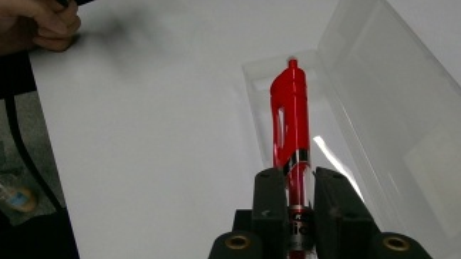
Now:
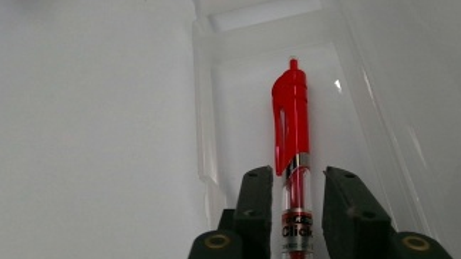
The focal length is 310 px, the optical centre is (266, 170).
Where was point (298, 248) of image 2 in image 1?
moved
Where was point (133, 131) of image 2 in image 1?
[210, 146]
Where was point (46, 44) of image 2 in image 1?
[142, 98]
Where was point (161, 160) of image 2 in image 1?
[231, 160]
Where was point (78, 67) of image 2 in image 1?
[168, 111]
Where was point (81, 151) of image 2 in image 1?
[179, 158]
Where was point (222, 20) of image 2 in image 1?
[257, 83]
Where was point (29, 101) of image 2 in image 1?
[137, 131]
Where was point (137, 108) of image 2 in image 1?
[211, 133]
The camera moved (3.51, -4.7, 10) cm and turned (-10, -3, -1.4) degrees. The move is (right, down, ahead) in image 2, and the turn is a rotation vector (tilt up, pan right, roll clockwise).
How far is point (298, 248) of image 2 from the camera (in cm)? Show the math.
Same point in image 1: it moved, so can't triangulate
Depth by eye ≈ 9.3 cm
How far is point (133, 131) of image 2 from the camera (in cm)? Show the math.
Same point in image 1: (210, 146)
Lens distortion: small
Corrected for the turn = (210, 146) rotated by (10, 3, 1.4) degrees = (227, 89)
Disparity in x = 227 - 133 = 94 px
Pixels from centre = 227 - 266 = -39 px
Depth = (focal length · move right - pixels from centre · move ahead) / disparity = (310 · 3.51 - (-39) · 10) / 94 = (1088.1 - (-390)) / 94 = 1478.1 / 94 = 15.7 cm
